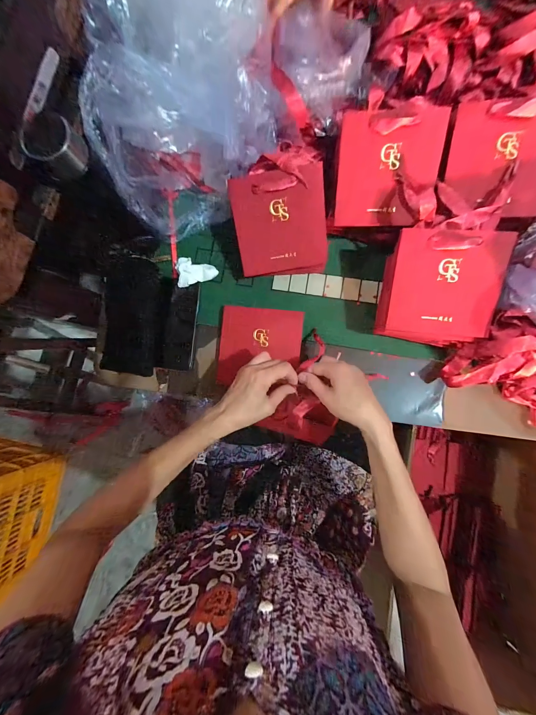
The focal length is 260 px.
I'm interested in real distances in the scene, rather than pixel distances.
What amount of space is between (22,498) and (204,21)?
1.239 metres

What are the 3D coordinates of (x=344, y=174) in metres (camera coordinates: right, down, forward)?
(0.110, -0.266, 0.382)

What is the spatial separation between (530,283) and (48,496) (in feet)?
4.554

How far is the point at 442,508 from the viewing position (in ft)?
2.246

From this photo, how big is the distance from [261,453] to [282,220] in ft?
1.361

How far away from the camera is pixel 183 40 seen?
0.344m

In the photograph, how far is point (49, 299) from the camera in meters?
0.397

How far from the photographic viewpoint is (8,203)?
310mm

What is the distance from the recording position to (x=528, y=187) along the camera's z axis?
35.5 cm

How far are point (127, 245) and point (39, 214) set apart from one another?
0.117 meters

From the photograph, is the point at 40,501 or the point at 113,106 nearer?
the point at 113,106

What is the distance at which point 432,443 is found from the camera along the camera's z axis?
0.722 m

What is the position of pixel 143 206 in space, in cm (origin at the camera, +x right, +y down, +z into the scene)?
(-19.0, -22.9, 40.0)

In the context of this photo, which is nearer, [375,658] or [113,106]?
[375,658]

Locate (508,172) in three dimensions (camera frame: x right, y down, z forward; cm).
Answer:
(32.9, -25.3, 36.0)

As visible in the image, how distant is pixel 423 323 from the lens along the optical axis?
387 mm

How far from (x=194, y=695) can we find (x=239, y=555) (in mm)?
114

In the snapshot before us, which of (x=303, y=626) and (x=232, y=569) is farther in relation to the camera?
(x=232, y=569)

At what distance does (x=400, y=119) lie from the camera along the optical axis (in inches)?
14.04

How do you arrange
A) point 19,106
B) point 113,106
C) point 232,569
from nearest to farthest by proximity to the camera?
1. point 232,569
2. point 19,106
3. point 113,106

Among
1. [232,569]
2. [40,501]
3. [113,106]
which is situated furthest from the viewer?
[40,501]

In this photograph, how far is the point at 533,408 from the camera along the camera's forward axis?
16.19 inches

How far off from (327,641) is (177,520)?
28.0 cm
